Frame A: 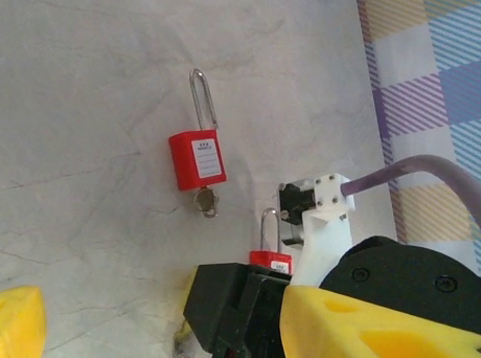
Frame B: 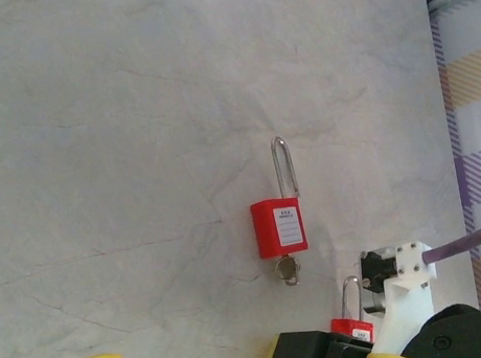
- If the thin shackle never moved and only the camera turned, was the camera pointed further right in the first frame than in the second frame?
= yes
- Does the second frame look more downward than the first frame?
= no
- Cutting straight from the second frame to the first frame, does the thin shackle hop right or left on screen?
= left
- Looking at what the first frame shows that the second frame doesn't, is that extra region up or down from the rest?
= down
